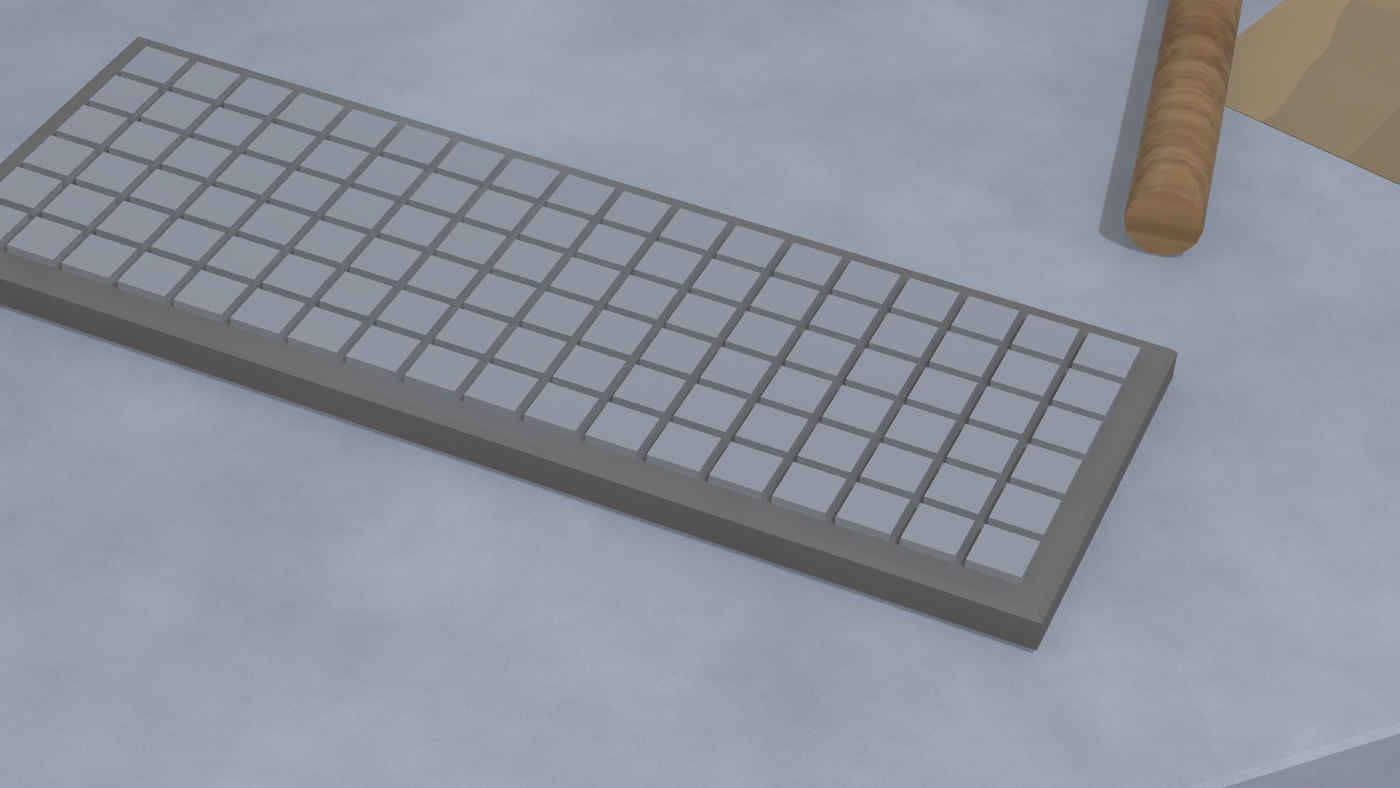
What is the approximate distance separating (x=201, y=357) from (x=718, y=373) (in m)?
0.15

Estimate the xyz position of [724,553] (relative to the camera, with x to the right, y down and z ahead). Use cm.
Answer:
(0.7, 4.4, 85.2)

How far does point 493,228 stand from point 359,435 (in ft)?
0.29

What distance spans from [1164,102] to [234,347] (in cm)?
31.7

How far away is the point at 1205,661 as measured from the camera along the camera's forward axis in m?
0.83

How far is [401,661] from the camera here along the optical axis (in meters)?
0.81

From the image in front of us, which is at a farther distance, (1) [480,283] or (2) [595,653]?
(1) [480,283]

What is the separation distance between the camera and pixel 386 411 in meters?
0.87

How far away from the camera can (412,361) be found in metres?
0.89

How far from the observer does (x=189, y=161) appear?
3.116 feet

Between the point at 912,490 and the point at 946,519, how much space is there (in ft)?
0.05

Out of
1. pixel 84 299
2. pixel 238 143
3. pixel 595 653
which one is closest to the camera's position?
pixel 595 653

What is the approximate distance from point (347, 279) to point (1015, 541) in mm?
217

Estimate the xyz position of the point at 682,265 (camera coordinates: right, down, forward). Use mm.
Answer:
(-5, -39, 924)

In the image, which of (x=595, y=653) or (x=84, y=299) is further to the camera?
(x=84, y=299)

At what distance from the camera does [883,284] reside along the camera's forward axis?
3.027 ft

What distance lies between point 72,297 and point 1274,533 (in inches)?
14.03

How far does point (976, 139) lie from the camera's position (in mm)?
1014

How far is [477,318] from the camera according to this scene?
89.8 cm

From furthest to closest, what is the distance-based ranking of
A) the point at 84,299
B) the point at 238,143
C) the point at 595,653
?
the point at 238,143 > the point at 84,299 > the point at 595,653

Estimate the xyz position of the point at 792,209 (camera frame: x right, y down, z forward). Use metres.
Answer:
(0.030, -0.059, 0.978)

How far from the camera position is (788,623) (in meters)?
0.83

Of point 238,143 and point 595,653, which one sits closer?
point 595,653
